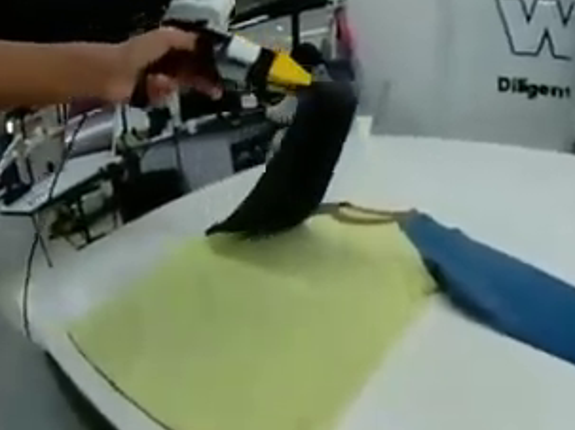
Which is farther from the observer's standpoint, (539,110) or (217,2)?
(539,110)

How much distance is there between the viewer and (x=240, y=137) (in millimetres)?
2514

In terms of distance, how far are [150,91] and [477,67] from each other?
2703mm

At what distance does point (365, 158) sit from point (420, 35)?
1.97 meters

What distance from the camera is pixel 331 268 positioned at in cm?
44.3

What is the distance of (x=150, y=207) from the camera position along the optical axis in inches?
114.91

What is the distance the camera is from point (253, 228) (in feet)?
1.87

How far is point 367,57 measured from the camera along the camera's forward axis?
2.79 m

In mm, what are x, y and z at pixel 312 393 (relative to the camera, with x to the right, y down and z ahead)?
(13, 125, 265)

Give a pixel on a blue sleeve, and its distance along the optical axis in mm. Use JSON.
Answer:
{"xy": [562, 313], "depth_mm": 286}

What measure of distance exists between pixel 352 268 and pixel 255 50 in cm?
25.7

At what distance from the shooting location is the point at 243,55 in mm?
385

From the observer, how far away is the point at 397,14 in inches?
100.49

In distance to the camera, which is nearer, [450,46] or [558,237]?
[558,237]

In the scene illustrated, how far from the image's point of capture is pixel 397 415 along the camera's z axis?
0.23 m

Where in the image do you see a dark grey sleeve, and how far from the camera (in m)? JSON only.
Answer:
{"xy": [295, 161], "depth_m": 0.455}

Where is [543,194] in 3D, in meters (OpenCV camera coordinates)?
(0.447, -0.057, 0.615)

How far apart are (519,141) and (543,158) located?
6.000ft

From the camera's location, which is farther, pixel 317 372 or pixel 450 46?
pixel 450 46
